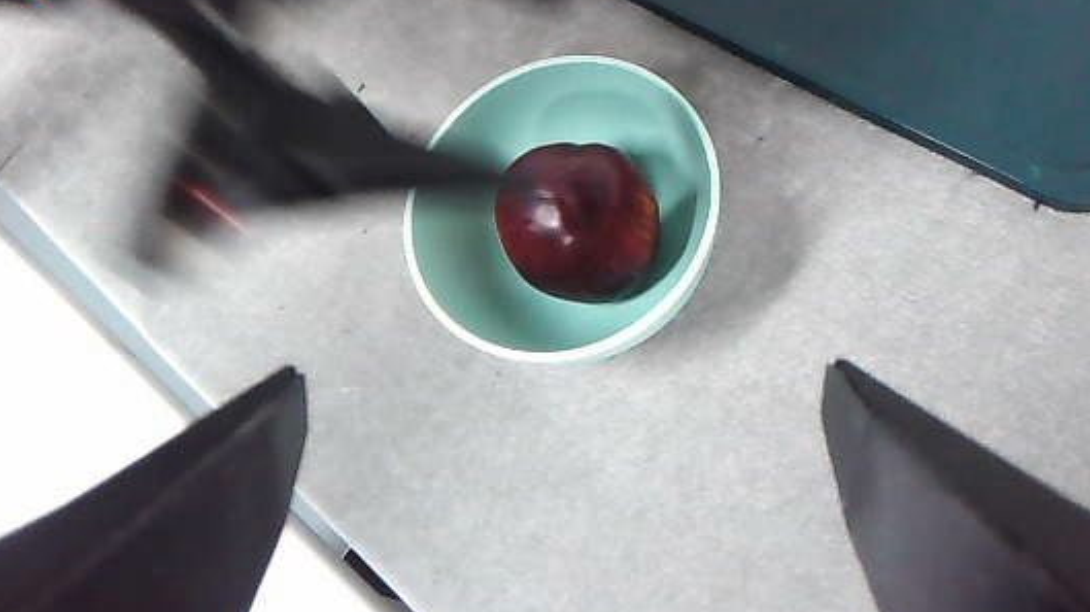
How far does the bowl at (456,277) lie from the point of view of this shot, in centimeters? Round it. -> about 36 cm
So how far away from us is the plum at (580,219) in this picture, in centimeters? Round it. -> about 32 cm
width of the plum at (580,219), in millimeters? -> about 62 mm
